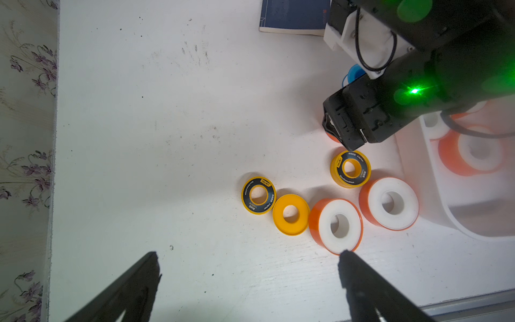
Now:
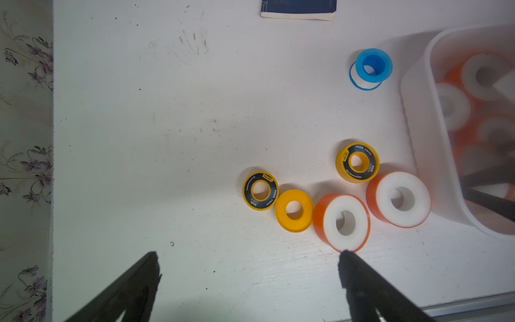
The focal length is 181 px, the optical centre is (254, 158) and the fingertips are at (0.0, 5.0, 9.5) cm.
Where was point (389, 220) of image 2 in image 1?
[380, 224]
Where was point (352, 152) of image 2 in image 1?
[345, 159]
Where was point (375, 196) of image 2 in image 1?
[368, 200]
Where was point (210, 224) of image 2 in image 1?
[209, 228]
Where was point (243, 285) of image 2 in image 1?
[241, 288]
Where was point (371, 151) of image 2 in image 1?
[363, 158]
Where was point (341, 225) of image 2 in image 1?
[335, 228]
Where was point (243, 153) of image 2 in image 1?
[242, 159]
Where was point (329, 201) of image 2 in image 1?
[324, 205]
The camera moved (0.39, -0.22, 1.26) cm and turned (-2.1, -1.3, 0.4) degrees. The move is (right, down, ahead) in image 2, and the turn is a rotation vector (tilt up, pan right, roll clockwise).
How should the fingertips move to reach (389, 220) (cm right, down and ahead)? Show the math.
Same point in image 1: (380, 224)
Lens distortion: small
Without the rotation = (380, 224) rotated by (2.1, 1.3, -0.4) degrees = (385, 217)
Parallax in x = 385 − 389 = -4 px, too small to triangulate
Estimated depth ≈ 24.0 cm
Right of the camera ≈ 17.9 cm
Down from the camera ≈ 7.8 cm
Offset = (right, down, depth) − fingertips = (17.9, 7.8, 24.0) − (0.0, 5.0, 9.5) = (17.9, 2.8, 14.5) cm
Between the fingers? no
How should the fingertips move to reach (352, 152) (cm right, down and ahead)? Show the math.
Same point in image 1: (345, 159)
Lens distortion: small
Without the rotation = (345, 159) rotated by (2.1, 1.3, -0.4) degrees = (350, 152)
Parallax in x = 350 − 352 = -2 px, too small to triangulate
Estimated depth ≈ 26.4 cm
Right of the camera = (x − centre x) × depth / focal length = (352 − 254) × 26.4 / 181 = 14.3 cm
Down from the camera = (y − centre y) × depth / focal length = (152 − 158) × 26.4 / 181 = -0.9 cm
Offset = (right, down, depth) − fingertips = (14.3, -0.9, 26.4) − (0.0, 5.0, 9.5) = (14.3, -5.9, 16.9) cm
Between the fingers? no
